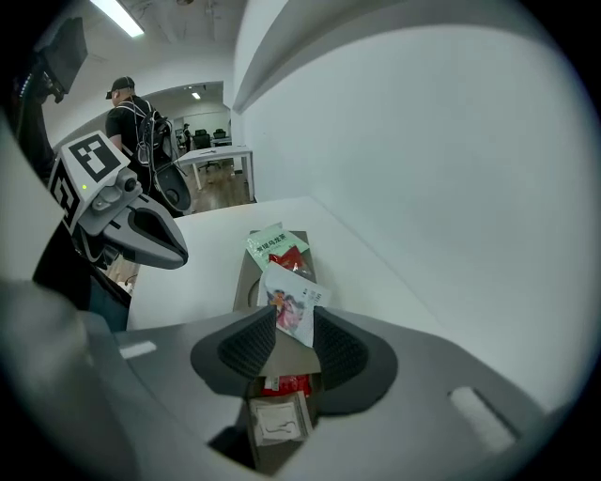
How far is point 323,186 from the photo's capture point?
1.714 feet

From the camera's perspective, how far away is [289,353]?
13.3 cm

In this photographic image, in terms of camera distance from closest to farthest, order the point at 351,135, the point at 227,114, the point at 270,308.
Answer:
the point at 270,308 → the point at 351,135 → the point at 227,114

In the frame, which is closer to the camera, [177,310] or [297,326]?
[297,326]

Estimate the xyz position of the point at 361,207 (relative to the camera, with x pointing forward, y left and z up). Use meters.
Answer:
(0.382, -0.181, 0.084)

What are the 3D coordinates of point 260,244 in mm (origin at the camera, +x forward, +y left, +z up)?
(245, 66, -15)

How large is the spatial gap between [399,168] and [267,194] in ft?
4.00

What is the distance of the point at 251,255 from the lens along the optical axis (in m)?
0.23

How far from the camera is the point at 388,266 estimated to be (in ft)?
1.08

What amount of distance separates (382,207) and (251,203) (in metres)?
2.04

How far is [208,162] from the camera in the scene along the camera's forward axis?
3308 millimetres

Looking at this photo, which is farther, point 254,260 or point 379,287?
point 379,287

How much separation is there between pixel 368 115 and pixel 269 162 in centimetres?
97.8

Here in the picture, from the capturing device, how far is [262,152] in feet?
4.02

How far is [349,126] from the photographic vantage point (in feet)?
1.11

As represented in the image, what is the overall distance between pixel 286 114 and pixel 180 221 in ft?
2.51

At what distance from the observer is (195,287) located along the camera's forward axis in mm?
243
